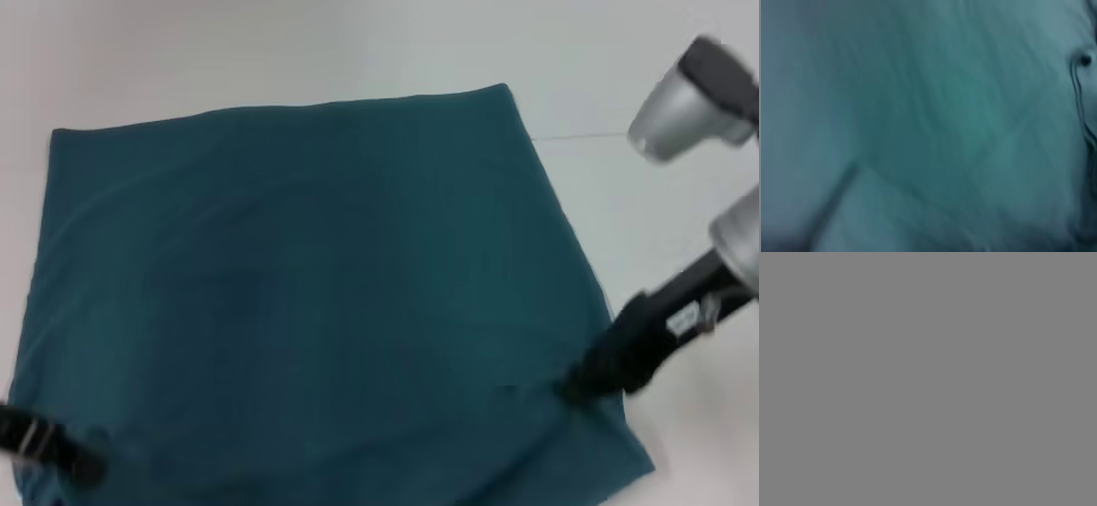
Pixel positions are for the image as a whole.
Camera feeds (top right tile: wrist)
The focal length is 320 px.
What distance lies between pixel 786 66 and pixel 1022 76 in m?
0.236

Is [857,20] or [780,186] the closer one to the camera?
[780,186]

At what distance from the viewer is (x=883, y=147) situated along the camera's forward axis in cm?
24.2

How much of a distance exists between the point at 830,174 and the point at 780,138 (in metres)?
0.039

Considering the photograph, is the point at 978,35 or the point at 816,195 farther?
the point at 978,35

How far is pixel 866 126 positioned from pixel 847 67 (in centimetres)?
4.7

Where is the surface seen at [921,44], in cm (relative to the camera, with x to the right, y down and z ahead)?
(-0.3, -7.4, 28.4)

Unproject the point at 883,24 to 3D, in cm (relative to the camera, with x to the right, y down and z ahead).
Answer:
(-3.5, -8.6, 26.7)

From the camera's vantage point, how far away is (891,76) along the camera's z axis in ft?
0.853

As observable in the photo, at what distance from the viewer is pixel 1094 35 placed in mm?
443

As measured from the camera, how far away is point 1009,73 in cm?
33.7

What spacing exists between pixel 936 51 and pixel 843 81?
96 millimetres

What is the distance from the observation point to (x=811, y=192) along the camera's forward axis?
0.209 m

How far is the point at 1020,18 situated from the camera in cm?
36.7

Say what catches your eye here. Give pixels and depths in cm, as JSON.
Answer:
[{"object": "shirt", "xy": [934, 116], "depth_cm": 27.4}]

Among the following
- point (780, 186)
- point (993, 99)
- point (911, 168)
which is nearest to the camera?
point (780, 186)

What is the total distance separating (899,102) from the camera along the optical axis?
258mm

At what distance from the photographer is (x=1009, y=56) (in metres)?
0.343
